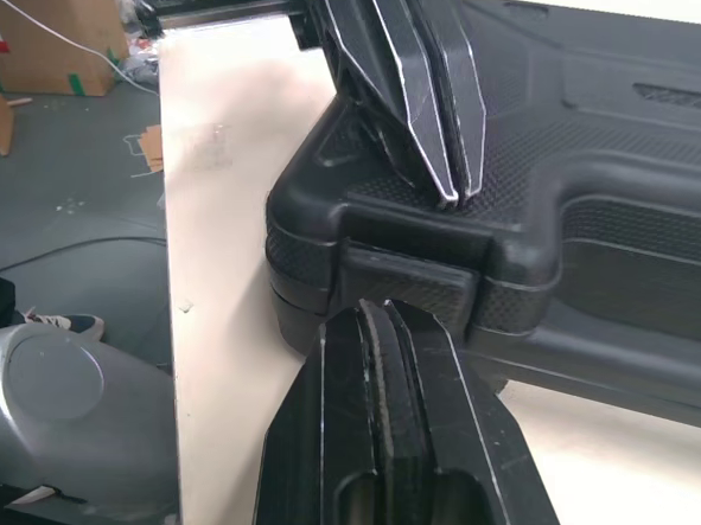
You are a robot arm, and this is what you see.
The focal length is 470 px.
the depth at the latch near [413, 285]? 0.106m
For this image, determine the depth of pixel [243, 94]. 0.276m
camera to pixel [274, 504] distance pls 0.054m
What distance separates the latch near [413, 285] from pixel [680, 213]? 0.073m
